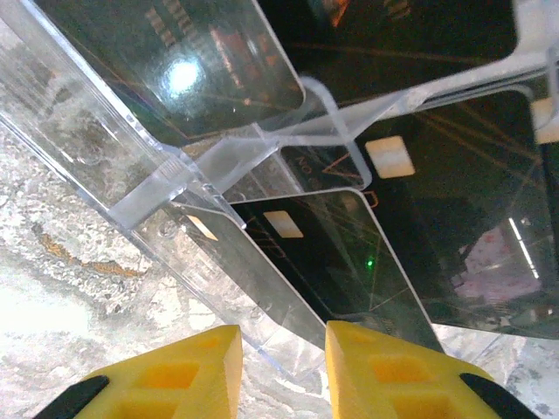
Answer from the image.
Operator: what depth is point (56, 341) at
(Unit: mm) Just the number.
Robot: 124
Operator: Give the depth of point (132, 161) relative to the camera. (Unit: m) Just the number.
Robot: 0.118
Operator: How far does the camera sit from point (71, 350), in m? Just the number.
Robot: 0.127
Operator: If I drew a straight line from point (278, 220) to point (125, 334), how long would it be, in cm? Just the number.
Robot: 8.6
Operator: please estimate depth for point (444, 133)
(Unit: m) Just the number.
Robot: 0.069
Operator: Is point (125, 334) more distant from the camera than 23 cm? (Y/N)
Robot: N
